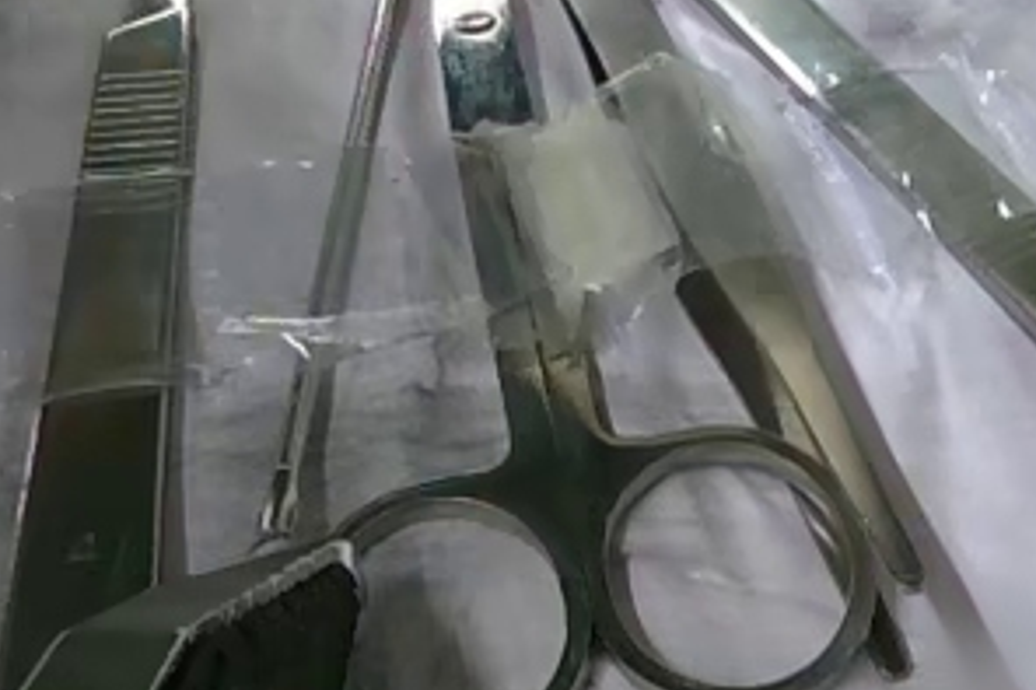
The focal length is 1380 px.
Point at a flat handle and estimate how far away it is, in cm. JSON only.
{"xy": [110, 274], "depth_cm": 11.5}
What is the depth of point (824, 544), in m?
0.10
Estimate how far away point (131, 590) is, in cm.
9.5
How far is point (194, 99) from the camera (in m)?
0.13
